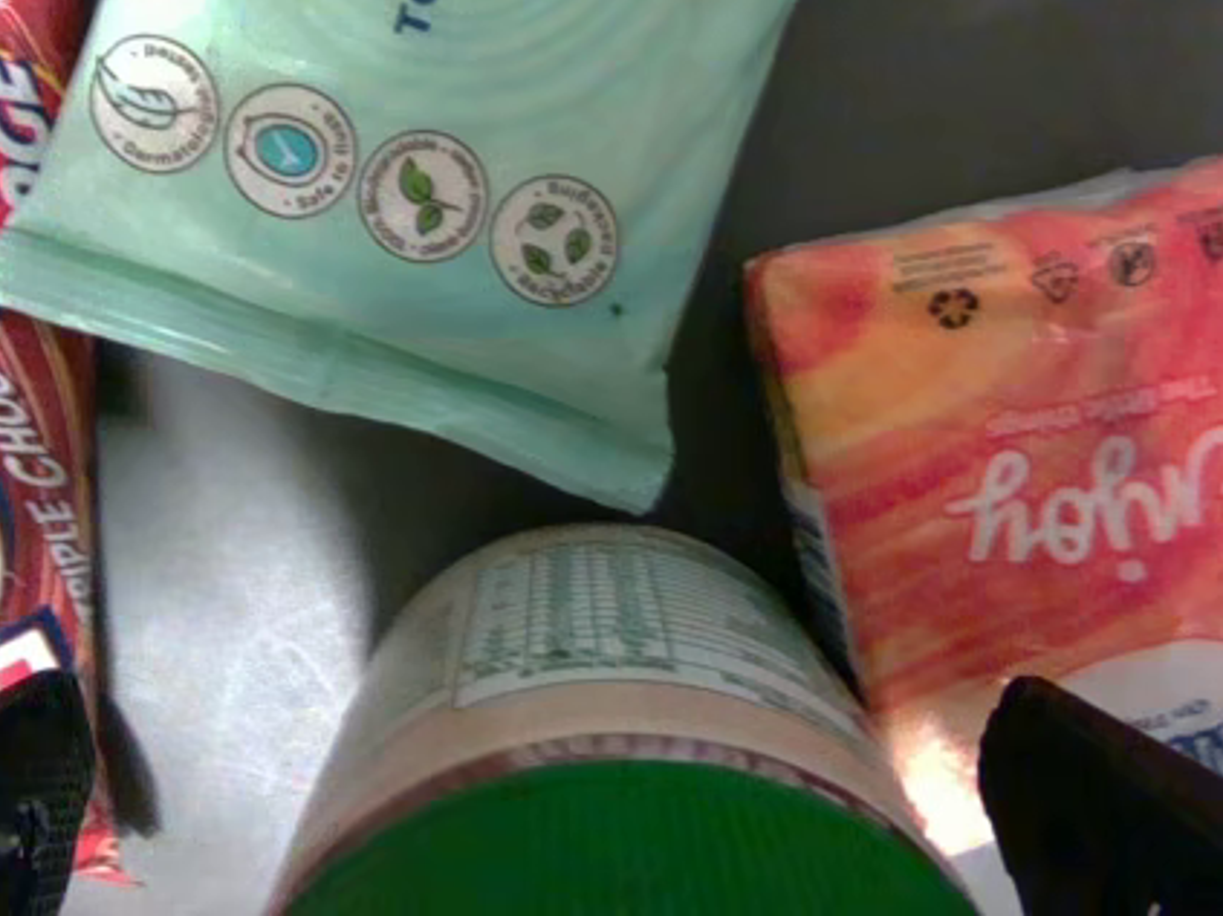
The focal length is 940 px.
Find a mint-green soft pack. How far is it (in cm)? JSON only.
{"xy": [371, 203], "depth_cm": 10.4}
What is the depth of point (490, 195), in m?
0.103
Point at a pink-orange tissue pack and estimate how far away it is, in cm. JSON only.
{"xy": [1039, 356], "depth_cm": 9.6}
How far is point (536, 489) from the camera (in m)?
0.127
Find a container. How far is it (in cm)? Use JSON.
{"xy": [611, 758], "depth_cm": 7.1}
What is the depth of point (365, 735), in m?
0.090
